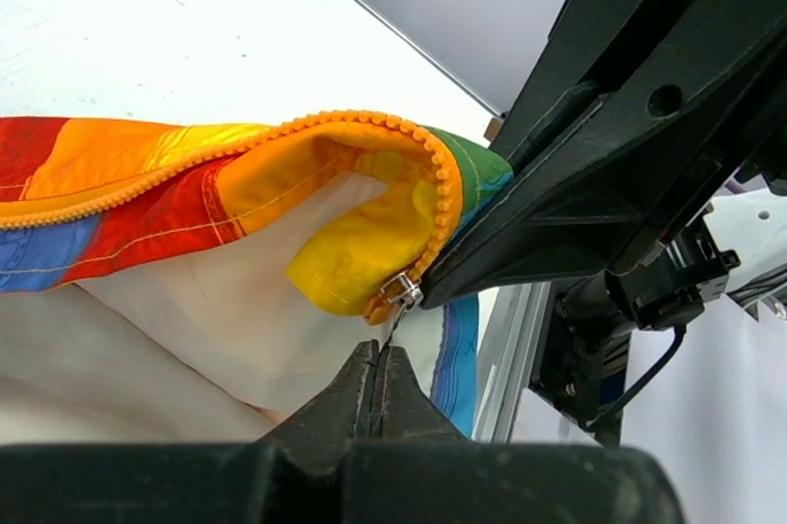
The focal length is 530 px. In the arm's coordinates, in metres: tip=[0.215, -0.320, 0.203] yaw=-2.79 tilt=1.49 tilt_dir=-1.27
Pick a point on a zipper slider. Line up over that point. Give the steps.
Zipper slider: pixel (400, 292)
Spot straight below the gripper: (217, 497)
Offset right in the image ~ -0.004 m
Offset up in the image ~ 0.011 m
Image right, in the arm's axes = (cos(yaw), sin(yaw)) = (cos(-2.79), sin(-2.79)) = (-0.939, -0.344)
Image up, in the arm's axes = (-sin(yaw), cos(yaw)) = (0.344, -0.939)
Move = offset right * image right + offset up * image up = -0.004 * (-0.939, -0.344) + 0.011 * (0.344, -0.939) = (0.008, -0.009) m
Target = tip + move = (0.215, -0.320) + (0.008, -0.009) = (0.223, -0.329) m
Length of the move = sqrt(0.008**2 + (-0.009)**2) = 0.012 m
Lined up to begin with (within 0.02 m)? 0.012 < 0.02, so yes
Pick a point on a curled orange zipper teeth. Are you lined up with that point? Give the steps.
Curled orange zipper teeth: pixel (319, 122)
Spot straight below the gripper: (217, 497)
Offset right in the image ~ -0.039 m (measured parallel to the ground, though from here the point appears right of the landing spot)
Offset up in the image ~ 0.037 m
Image right, in the arm's axes = (cos(yaw), sin(yaw)) = (cos(-2.79), sin(-2.79)) = (-0.939, -0.344)
Image up, in the arm's axes = (-sin(yaw), cos(yaw)) = (0.344, -0.939)
Move = offset right * image right + offset up * image up = -0.039 * (-0.939, -0.344) + 0.037 * (0.344, -0.939) = (0.049, -0.021) m
Target = tip + move = (0.215, -0.320) + (0.049, -0.021) = (0.264, -0.341) m
Length of the move = sqrt(0.049**2 + (-0.021)**2) = 0.053 m
Lined up (within 0.02 m)? 0.053 >= 0.02, so no
